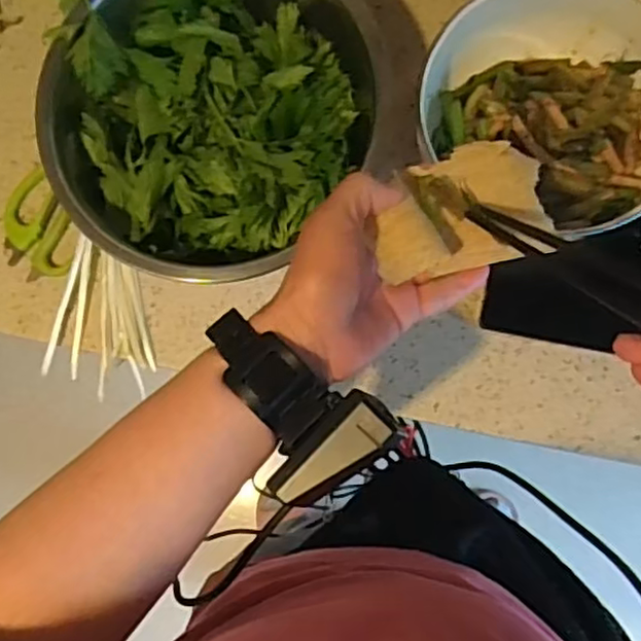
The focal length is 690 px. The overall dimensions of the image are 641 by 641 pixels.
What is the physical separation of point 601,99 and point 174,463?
15.47 inches

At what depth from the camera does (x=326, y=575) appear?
1.247 feet

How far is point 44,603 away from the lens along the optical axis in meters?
0.283

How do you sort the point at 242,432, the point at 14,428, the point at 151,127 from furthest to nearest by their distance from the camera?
the point at 14,428, the point at 151,127, the point at 242,432

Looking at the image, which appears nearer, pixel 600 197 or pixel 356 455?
pixel 356 455

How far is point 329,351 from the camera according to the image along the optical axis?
0.356 m

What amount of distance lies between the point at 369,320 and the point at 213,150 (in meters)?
0.193

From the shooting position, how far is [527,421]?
0.518 metres

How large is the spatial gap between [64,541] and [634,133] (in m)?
0.462

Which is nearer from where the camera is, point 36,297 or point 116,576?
point 116,576

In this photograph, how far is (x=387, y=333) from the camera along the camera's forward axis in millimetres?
385

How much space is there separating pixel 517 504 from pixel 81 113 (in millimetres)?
1059

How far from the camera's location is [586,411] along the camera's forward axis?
1.681ft

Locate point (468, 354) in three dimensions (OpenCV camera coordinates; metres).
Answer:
(0.110, 0.026, 0.524)

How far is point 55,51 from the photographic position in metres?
0.459

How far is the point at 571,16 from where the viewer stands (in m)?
0.521

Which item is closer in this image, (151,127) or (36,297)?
(151,127)

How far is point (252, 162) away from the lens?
47.2 centimetres

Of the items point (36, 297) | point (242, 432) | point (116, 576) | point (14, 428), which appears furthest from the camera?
point (14, 428)

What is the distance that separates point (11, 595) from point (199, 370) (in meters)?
0.131

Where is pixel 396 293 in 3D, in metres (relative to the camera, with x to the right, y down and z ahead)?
(0.043, -0.015, 0.399)

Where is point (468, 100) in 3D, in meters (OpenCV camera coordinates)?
(0.110, -0.164, 0.531)

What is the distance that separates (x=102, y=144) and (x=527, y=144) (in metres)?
0.302
